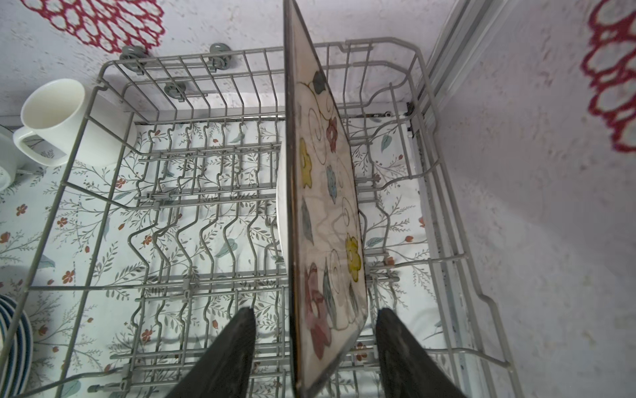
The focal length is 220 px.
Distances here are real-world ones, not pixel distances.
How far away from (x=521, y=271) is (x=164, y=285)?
0.422 meters

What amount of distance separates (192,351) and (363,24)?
1.467 ft

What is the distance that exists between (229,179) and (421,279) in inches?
11.99

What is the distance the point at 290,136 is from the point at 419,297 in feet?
0.886

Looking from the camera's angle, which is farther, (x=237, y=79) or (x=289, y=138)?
(x=237, y=79)

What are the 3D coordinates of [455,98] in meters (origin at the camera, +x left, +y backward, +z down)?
(-0.209, -0.332, -0.135)

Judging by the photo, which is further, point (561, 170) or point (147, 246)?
point (147, 246)

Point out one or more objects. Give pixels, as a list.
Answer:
- flowered plate [326, 207]

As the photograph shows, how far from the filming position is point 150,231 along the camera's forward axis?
1.063 ft

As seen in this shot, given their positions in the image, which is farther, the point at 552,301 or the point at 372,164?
the point at 372,164

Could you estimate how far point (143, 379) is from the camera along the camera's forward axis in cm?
26.3

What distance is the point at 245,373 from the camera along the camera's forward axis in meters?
0.075

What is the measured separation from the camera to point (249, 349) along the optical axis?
7.8cm

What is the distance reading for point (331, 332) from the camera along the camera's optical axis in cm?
11.8

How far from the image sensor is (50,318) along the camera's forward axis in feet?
0.949

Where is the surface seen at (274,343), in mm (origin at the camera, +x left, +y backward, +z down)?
(49, -271, 168)

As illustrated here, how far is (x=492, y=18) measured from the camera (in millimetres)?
250

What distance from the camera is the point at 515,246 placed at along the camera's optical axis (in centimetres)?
23.9
